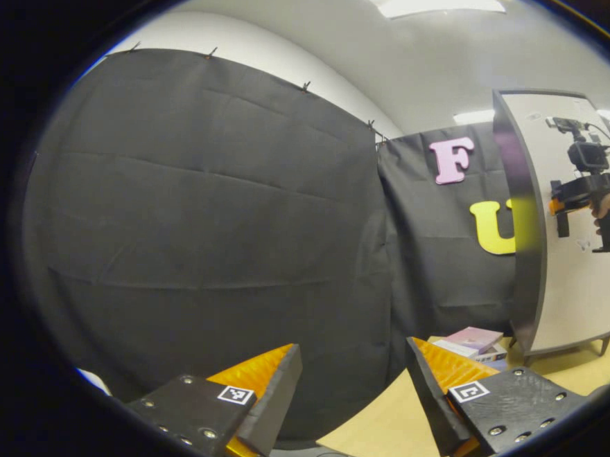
**Question:** Tell which is farther away: the point at (250, 218) or the point at (195, 282).
**Answer:** the point at (250, 218)

**Question:** Quick one: depth of the point at (224, 233)?
**Answer:** roughly 65.5cm

**Question:** Quick one: the point at (156, 203) or the point at (398, 349), which is farther out from the camera?
**Answer:** the point at (398, 349)

**Question:** The point at (432, 240) and the point at (191, 225): which of them is farther from the lens?
**Answer:** the point at (432, 240)

**Question:** What is the Euclidean distance between the point at (398, 349) and the point at (224, 233)?
**Answer:** roughly 111.9cm

